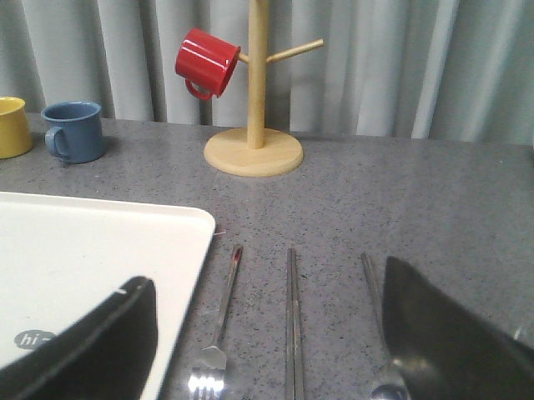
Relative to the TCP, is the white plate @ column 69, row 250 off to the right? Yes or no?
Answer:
no
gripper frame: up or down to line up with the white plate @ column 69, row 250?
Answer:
Shift down.
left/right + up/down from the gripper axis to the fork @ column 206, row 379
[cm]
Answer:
It's 4.6 cm left and 16.1 cm down in the gripper's frame.
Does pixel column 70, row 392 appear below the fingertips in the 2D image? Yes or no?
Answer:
Yes.
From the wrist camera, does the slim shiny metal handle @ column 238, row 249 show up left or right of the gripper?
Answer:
That's left.
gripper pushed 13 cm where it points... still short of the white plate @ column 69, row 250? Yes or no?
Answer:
yes
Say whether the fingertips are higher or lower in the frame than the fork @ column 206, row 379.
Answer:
In the frame, the fingertips appear higher than the fork @ column 206, row 379.
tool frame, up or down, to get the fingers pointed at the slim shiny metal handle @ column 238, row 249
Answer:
It's down in the gripper's frame.
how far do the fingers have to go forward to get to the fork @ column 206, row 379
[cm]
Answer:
13.2 cm from the fingertips.
